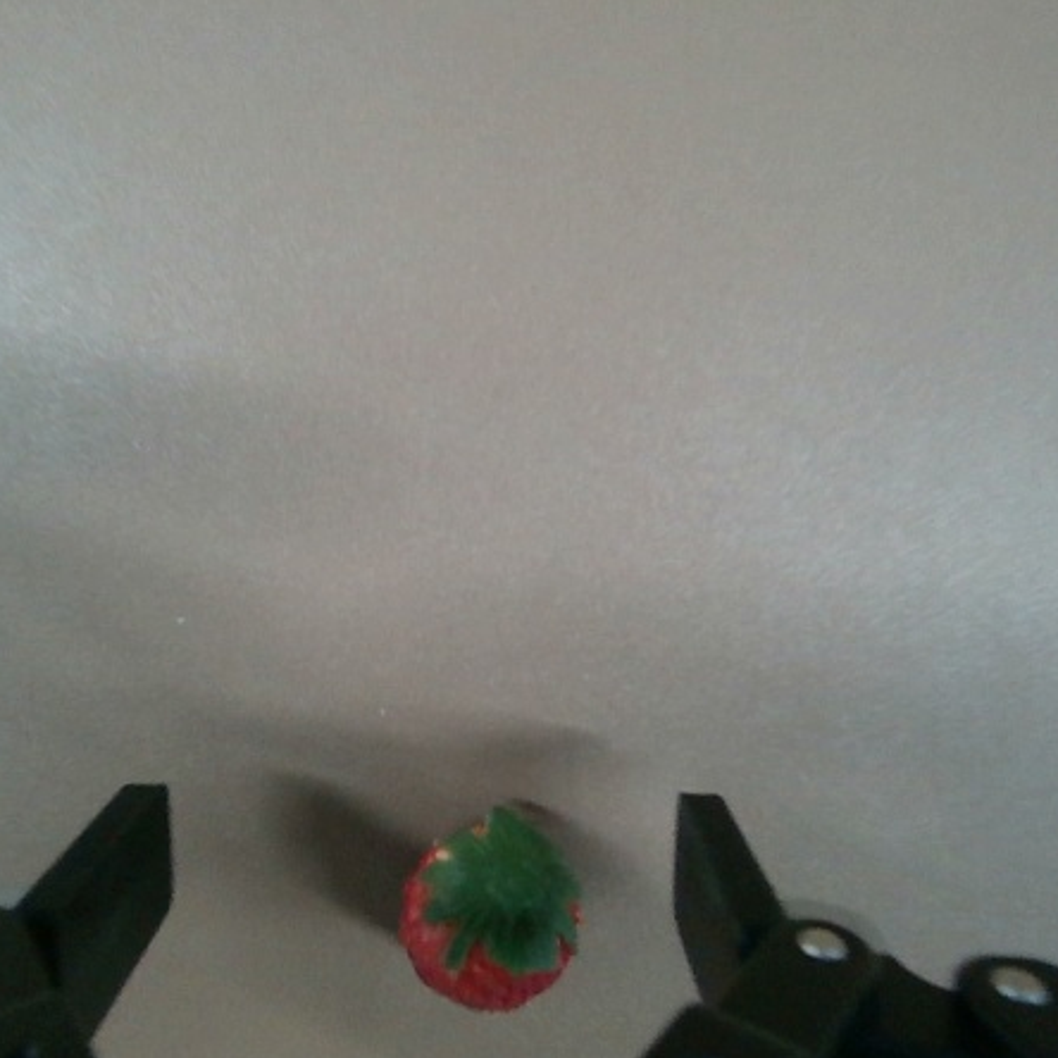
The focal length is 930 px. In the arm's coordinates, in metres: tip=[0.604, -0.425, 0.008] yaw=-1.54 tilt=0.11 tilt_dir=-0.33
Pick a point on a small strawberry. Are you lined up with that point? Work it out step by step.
Small strawberry: pixel (492, 897)
Spot straight below the gripper: (423, 850)
Offset right in the image ≈ 0.011 m
Offset up in the image ≈ -0.003 m
Image right, in the arm's axes = (cos(yaw), sin(yaw)) = (cos(-1.54), sin(-1.54)) = (0.031, -1.000)
Image up, in the arm's axes = (-sin(yaw), cos(yaw)) = (1.000, 0.031)
Move = offset right × image right + offset up × image up = 0.011 × (0.031, -1.000) + (-0.003) × (1.000, 0.031) = (-0.003, -0.011) m
Goal = tip + move = (0.604, -0.425) + (-0.003, -0.011) = (0.601, -0.436) m
Length of the move = √((-0.003)² + (-0.011)²) = 0.011 m
Lined up (within 0.02 m)? 0.011 < 0.02, so yes
